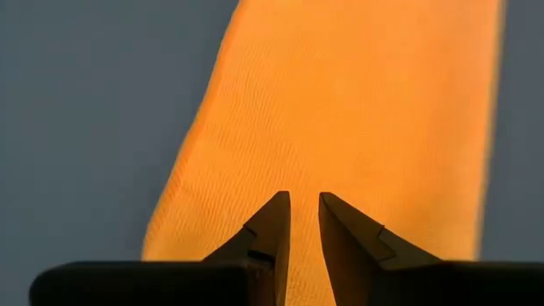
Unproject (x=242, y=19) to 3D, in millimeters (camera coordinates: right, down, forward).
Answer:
(-18, -85, 183)

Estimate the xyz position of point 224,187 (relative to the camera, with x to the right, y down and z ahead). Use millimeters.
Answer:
(-26, 19, 156)

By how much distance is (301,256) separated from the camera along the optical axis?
0.481 feet

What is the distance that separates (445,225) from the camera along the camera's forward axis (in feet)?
0.49

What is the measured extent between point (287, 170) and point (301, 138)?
20 millimetres

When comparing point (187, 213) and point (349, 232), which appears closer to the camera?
point (349, 232)

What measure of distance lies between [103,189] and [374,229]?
14.5 centimetres

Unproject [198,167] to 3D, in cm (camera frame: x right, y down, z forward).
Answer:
(-4.1, 0.8, 15.9)

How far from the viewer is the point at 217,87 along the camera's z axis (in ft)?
0.56

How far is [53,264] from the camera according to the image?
0.14 meters

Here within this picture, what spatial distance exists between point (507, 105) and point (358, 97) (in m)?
0.09

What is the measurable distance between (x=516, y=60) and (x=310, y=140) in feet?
0.47

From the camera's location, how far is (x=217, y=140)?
0.16 meters

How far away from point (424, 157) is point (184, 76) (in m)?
0.15

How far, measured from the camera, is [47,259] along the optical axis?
0.15m

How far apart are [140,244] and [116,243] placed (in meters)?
0.01

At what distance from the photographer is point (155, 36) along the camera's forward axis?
18.1 centimetres

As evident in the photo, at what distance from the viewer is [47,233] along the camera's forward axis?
0.15m

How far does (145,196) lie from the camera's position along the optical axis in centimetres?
15.4
